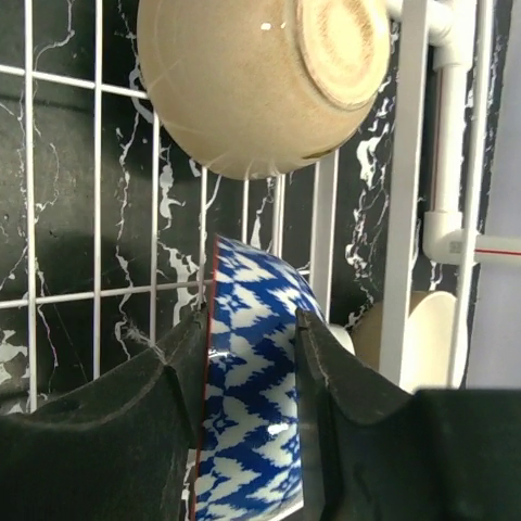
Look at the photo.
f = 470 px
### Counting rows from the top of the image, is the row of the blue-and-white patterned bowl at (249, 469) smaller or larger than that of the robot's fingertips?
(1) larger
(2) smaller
1

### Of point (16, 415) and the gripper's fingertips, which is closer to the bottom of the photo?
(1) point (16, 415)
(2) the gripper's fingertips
1

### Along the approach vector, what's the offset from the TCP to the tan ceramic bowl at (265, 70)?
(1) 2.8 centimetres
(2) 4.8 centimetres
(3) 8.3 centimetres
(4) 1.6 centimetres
3

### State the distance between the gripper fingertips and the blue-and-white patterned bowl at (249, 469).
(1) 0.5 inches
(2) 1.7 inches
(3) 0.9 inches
2

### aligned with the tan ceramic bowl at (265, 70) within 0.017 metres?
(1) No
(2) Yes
1

